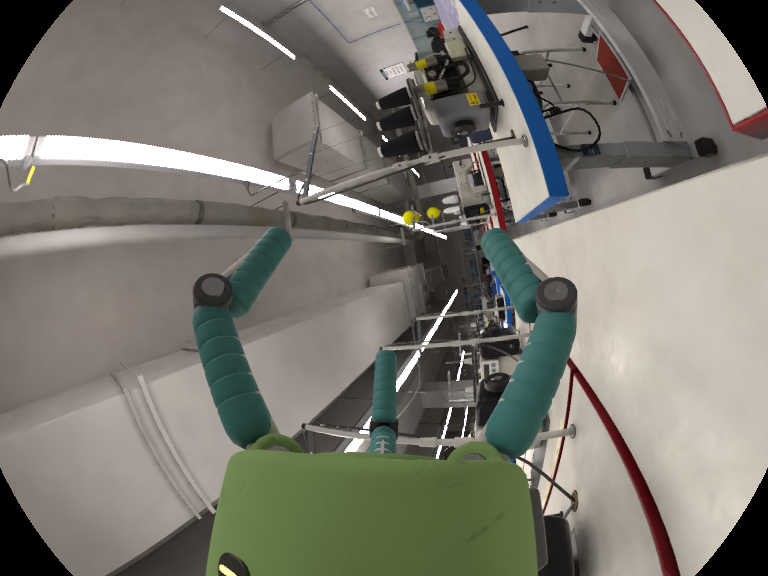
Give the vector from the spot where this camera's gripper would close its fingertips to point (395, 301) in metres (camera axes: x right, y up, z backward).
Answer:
(0.177, -0.210, -3.824)

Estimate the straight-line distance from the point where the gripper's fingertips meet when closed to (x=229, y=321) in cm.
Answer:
8.0

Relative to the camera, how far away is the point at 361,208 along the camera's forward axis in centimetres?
242.3

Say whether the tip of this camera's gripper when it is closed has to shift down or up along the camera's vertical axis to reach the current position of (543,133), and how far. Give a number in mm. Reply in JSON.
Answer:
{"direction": "up", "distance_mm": 324}

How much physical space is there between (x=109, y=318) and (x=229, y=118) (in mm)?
2381

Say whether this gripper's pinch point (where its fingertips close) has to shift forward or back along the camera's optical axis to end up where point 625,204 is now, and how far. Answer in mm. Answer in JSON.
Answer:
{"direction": "forward", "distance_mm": 44}

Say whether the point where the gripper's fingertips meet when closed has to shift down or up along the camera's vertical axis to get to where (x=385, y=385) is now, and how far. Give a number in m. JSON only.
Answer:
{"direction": "down", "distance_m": 0.058}

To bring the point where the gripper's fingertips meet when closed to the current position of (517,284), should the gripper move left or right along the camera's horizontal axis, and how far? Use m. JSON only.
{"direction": "right", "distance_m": 0.043}

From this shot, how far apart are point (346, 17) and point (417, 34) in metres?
1.485

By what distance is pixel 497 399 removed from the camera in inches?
25.19

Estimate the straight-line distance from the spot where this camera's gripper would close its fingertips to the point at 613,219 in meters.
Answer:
0.292

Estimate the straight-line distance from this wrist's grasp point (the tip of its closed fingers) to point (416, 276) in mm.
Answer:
4858

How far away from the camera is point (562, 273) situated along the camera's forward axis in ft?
1.482

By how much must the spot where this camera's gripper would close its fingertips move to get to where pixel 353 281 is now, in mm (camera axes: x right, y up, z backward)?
(-524, 110, -4228)

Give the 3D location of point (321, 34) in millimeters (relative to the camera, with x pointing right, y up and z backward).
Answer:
(-1148, 4656, -2935)

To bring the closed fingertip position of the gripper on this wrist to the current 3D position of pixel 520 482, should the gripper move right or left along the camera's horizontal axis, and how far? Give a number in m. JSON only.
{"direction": "right", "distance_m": 0.026}

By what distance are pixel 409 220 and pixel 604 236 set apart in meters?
1.689

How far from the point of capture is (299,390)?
1.767 meters

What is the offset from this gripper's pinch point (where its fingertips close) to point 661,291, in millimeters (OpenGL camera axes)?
(251, -4, -3)

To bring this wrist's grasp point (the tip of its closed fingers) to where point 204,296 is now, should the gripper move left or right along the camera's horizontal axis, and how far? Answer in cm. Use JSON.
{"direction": "left", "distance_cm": 5.5}
